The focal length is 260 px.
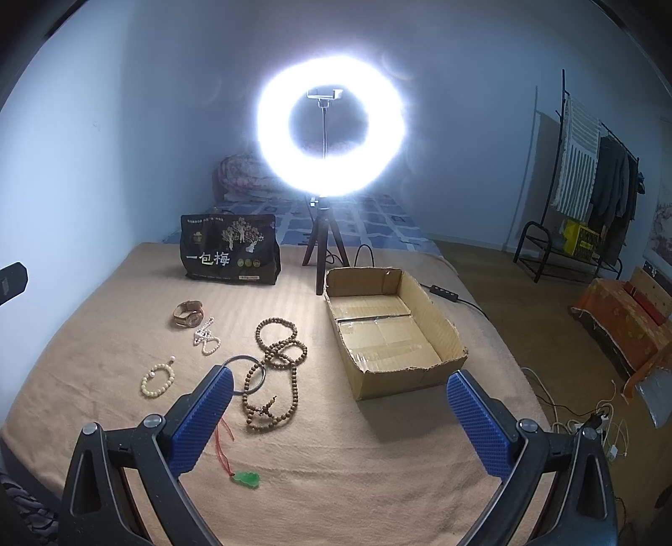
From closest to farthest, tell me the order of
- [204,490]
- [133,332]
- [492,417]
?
[492,417]
[204,490]
[133,332]

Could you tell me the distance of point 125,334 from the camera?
365 millimetres

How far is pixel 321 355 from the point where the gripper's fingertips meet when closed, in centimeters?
27.4

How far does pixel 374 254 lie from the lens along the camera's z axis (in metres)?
0.73

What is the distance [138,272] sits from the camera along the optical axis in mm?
545

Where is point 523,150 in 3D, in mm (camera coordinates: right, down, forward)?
(1506, -1149, 1451)

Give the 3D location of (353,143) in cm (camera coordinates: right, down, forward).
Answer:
(2.8, -27.8, 42.7)

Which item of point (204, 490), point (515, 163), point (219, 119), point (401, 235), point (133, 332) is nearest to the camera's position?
point (204, 490)

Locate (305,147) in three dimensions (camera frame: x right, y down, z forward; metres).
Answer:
(-0.065, -0.288, 0.453)

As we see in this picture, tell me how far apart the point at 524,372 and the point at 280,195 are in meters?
1.38

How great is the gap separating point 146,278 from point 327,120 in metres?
0.56

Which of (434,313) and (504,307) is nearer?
(434,313)

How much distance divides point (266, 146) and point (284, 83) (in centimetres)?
13.7

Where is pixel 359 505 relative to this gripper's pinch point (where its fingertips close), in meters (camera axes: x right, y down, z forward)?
(0.022, 0.191, 0.078)

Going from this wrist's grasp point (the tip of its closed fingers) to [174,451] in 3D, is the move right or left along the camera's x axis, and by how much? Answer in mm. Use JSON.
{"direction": "left", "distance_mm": 51}

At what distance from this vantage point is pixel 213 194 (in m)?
1.17

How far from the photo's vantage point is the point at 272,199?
1229 millimetres

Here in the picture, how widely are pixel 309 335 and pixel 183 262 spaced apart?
362 mm

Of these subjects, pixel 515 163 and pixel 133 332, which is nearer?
pixel 133 332

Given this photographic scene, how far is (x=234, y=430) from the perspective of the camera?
0.27 m

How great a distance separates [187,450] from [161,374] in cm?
34.6

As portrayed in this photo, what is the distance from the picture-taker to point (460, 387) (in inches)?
3.64

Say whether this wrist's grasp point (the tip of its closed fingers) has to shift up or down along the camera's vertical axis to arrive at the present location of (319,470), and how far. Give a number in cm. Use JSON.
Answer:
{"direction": "down", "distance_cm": 16.3}

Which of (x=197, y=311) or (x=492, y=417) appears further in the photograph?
(x=197, y=311)

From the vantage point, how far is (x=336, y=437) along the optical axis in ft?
0.92

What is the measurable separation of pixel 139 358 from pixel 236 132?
4.841ft

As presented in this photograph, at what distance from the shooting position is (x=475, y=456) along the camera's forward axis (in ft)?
0.82
